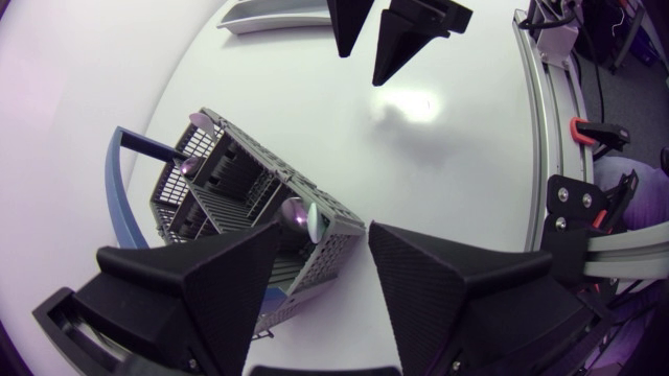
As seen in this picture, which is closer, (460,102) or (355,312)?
(355,312)

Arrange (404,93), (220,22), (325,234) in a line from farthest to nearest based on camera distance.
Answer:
(220,22)
(404,93)
(325,234)

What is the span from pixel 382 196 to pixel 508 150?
166 mm

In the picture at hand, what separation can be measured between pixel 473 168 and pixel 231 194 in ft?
0.944

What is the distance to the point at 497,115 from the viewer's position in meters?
0.232

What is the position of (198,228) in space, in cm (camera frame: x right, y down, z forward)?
(-15.6, 7.1, 25.6)

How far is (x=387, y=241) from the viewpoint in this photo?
0.295ft

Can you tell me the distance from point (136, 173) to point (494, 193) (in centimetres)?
79.2

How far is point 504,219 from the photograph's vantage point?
0.657 ft

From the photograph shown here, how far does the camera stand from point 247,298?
7.2cm

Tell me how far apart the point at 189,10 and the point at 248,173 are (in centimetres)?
73.7

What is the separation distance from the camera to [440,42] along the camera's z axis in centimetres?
28.8

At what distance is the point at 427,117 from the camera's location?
0.267 meters

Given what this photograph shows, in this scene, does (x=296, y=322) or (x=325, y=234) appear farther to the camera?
(x=296, y=322)

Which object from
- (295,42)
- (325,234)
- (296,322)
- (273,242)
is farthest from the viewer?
(295,42)

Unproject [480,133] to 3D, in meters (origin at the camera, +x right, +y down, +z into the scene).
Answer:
(0.185, -0.045, 0.236)

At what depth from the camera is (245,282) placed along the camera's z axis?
7.1 centimetres

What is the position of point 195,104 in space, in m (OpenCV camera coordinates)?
(-0.294, -0.150, 0.471)

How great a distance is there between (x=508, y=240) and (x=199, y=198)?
1.077 feet

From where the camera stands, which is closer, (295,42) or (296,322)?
(296,322)

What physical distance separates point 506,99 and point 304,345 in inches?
15.99

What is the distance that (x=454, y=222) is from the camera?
0.732 feet

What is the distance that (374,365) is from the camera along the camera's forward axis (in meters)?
0.203
